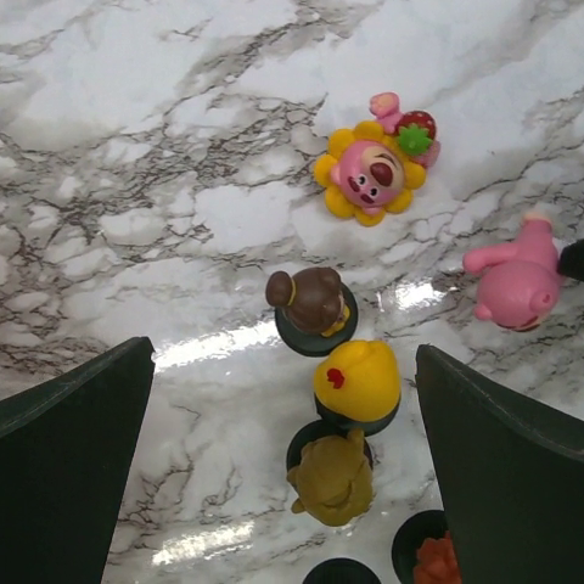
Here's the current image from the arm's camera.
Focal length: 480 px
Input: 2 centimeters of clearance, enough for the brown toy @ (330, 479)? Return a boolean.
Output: false
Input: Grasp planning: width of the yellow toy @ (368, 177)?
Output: 5.7 centimeters
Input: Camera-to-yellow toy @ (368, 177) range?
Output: 24.8 centimeters
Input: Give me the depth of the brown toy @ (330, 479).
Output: 20.8 centimeters
